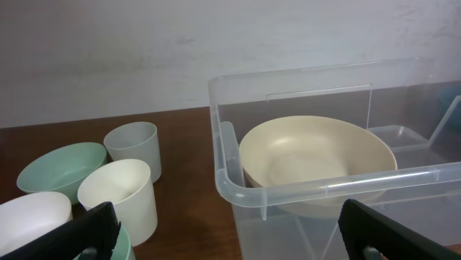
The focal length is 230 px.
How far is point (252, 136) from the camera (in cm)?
36.3
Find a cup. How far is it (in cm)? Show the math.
Position in the image: (124, 149)
Opposite edges: (111, 156), (158, 150)
Size in pixels = sqrt((158 - 111)^2 + (156 - 150)^2) = 47 px
True size: about 6.5 cm
Distance from the camera = focal length * true size / size in pixels = 230 * 6.5 / 47 = 31.8 cm
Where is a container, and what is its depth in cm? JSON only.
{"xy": [377, 94], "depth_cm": 42.3}
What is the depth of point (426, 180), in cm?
15.7
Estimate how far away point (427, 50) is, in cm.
61.2
